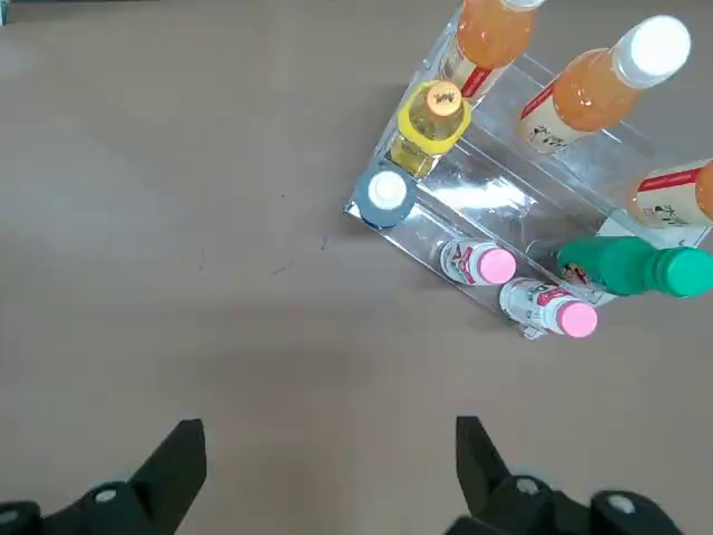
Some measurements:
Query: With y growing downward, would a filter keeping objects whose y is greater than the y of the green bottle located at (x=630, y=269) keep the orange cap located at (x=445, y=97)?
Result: No
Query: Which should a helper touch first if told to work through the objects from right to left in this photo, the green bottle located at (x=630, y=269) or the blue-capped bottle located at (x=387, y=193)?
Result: The green bottle
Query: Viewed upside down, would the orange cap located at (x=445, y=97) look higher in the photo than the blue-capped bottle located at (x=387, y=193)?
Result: No
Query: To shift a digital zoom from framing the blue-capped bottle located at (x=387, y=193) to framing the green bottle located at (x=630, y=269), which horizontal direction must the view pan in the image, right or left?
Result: Right
